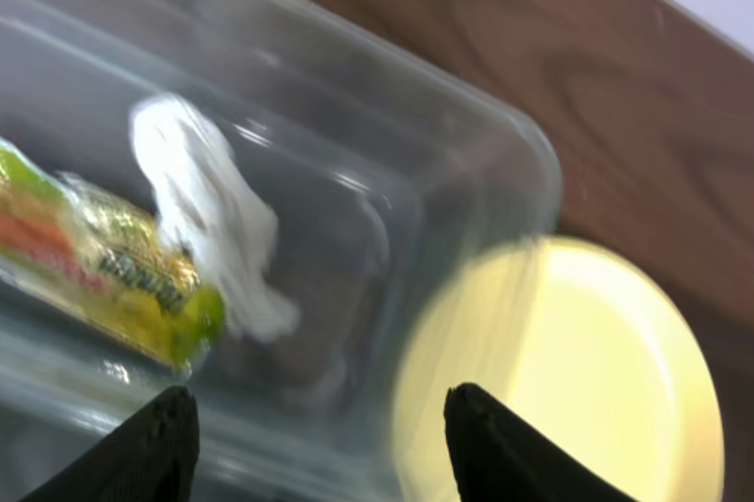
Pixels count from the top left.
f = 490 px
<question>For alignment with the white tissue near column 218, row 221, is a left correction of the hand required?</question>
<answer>yes</answer>
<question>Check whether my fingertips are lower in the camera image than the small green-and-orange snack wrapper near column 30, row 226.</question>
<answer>yes</answer>
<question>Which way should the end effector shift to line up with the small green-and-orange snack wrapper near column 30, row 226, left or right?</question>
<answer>left</answer>
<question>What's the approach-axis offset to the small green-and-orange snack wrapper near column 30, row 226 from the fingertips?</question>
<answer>0.109 m</answer>
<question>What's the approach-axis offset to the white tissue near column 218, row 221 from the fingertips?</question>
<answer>0.125 m</answer>
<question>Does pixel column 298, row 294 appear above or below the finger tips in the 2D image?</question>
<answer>above</answer>
